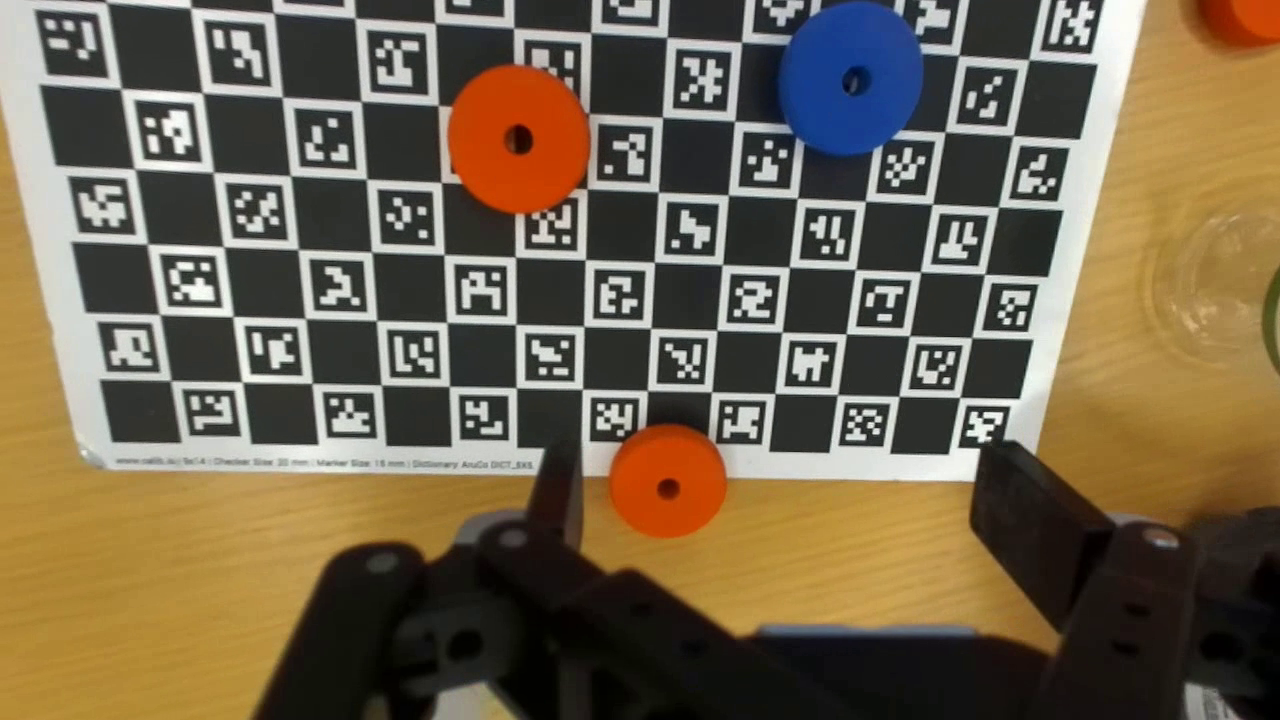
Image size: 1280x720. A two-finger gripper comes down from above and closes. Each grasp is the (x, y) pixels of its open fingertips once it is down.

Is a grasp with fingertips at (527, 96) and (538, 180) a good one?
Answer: No

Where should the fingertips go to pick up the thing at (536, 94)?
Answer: [[464, 31], [571, 240]]

